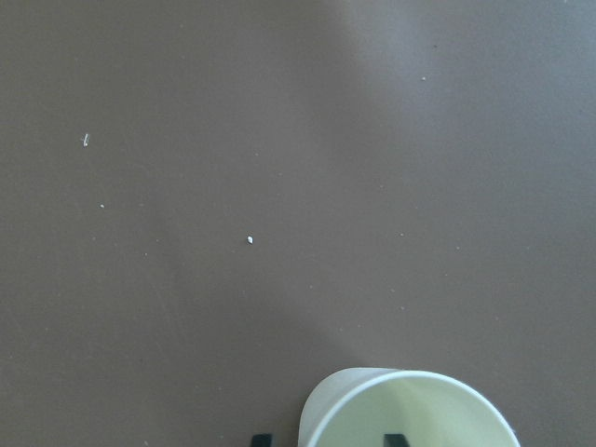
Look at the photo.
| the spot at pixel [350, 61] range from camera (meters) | 0.253 |
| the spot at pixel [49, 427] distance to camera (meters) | 0.200 |
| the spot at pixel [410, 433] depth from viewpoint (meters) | 0.214 |
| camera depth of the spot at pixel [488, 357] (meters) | 0.229 |
